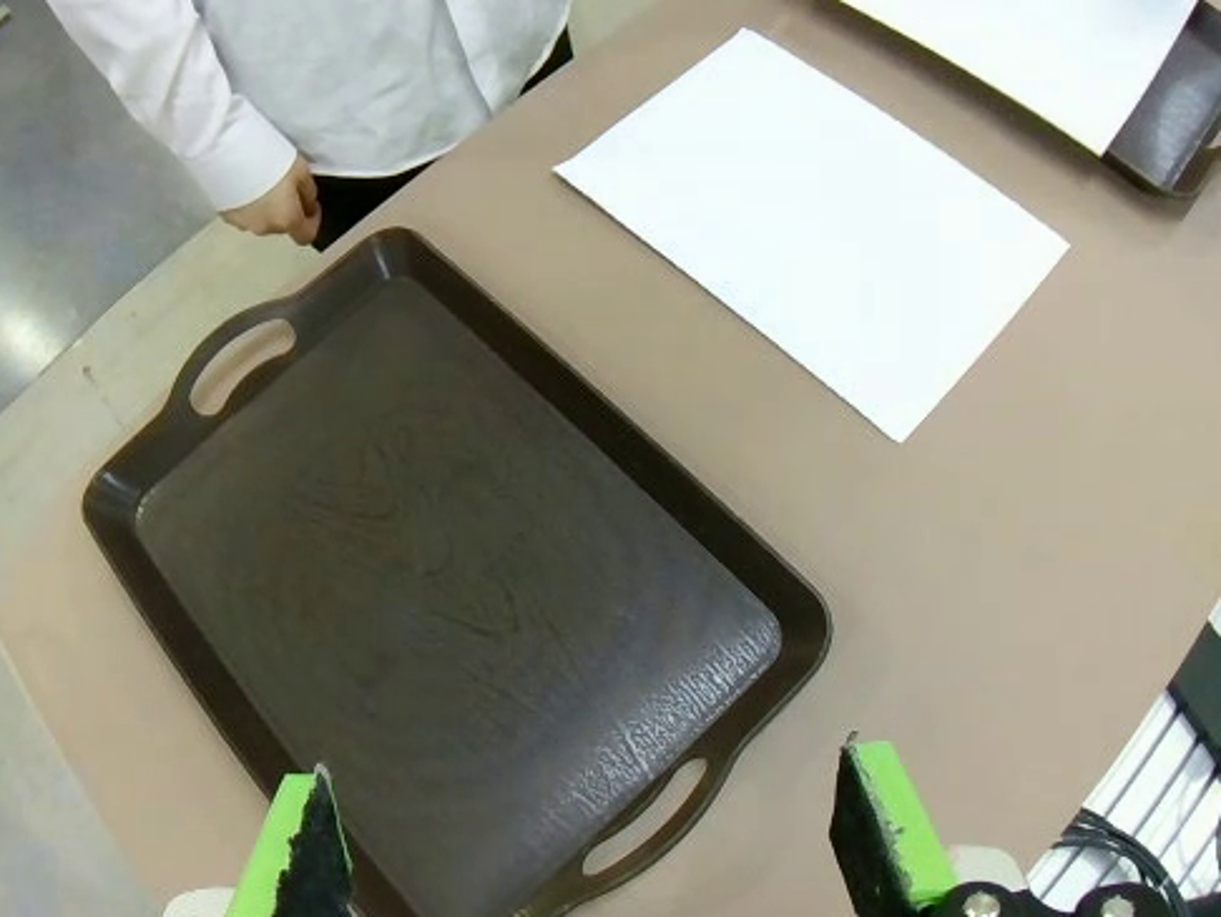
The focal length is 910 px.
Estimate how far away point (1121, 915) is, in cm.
8.1
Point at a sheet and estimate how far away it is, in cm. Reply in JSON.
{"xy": [825, 219], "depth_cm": 57.2}
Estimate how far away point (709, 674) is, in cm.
47.8
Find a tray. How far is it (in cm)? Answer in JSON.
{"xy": [418, 569], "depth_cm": 52.2}
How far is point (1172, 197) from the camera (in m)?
0.523
